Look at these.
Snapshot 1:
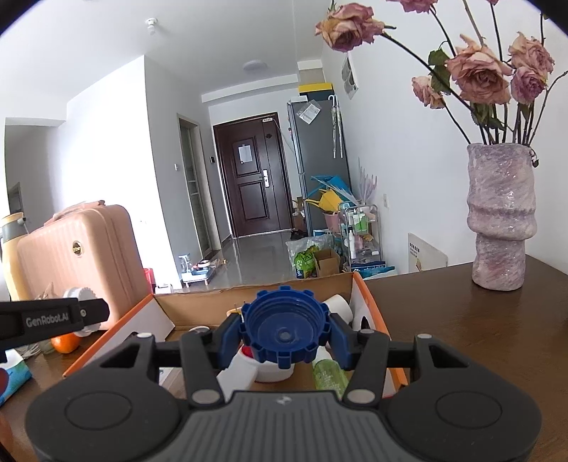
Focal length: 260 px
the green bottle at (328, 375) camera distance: 0.8 ft
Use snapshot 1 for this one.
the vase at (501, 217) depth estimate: 1.0 ft
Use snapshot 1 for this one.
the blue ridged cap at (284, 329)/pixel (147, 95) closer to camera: the blue ridged cap at (284, 329)
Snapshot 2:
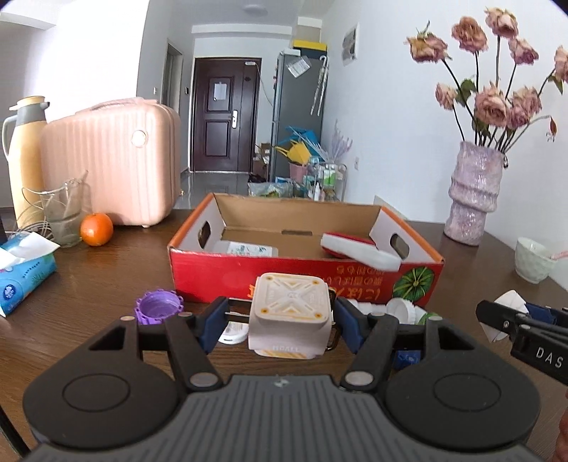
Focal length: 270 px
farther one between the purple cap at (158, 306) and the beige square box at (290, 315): the purple cap
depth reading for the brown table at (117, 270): 1.1 ft
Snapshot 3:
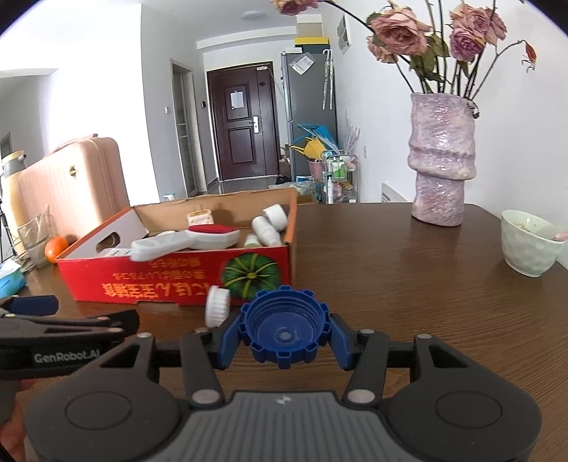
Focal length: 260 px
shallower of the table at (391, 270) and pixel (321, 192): the table at (391, 270)
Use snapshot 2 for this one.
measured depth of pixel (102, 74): 6.3 ft
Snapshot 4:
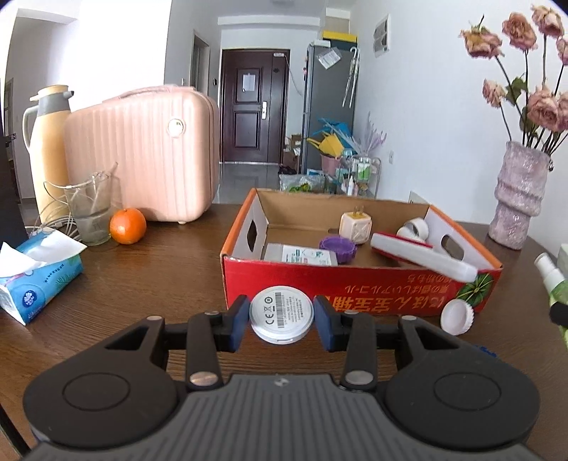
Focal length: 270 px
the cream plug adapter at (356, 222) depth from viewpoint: 1.3 ft
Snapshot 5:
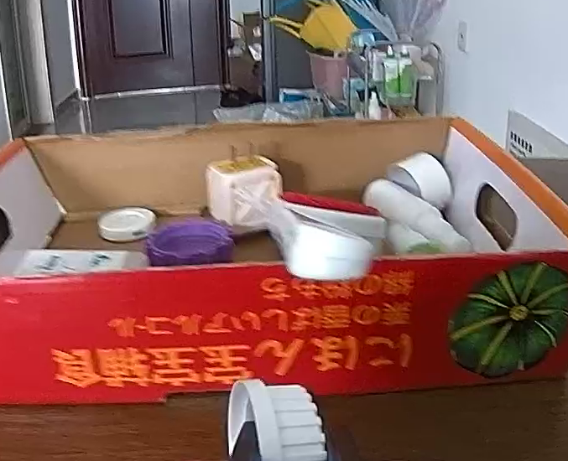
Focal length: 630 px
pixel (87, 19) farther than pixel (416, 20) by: 7.3 ft
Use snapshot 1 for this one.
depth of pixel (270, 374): 0.7 ft
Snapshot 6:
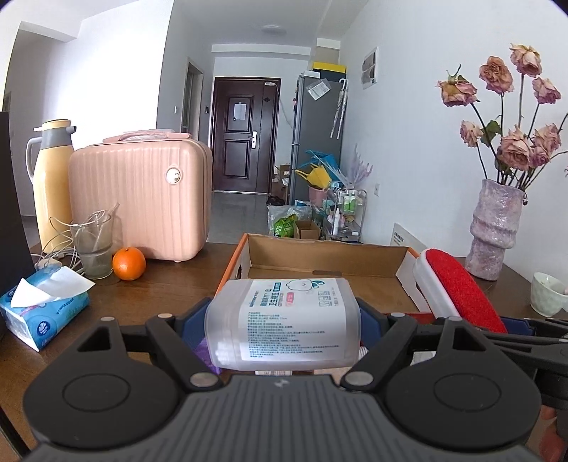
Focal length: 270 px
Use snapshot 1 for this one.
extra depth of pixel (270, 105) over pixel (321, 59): 4.2 ft
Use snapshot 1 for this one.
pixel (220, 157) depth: 14.9 ft
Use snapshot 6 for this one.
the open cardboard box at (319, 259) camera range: 1.7 ft
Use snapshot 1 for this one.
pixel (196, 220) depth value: 11.9 ft
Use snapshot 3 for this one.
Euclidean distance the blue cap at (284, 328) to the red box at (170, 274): 0.6 ft
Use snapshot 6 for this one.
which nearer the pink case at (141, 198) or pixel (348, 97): the pink case at (141, 198)
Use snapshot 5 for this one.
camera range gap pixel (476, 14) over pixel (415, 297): 4.8 ft
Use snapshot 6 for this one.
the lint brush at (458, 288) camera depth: 0.6 ft
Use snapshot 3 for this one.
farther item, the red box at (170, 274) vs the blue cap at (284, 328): the red box
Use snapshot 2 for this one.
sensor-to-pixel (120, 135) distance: 1.3 ft
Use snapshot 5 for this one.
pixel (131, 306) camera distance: 0.8 ft
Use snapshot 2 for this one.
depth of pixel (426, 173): 3.5 ft
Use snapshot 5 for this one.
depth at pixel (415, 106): 7.0 ft
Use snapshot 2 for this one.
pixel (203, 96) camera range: 13.6 ft
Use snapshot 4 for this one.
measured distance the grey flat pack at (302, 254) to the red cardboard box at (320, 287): 0.2 ft
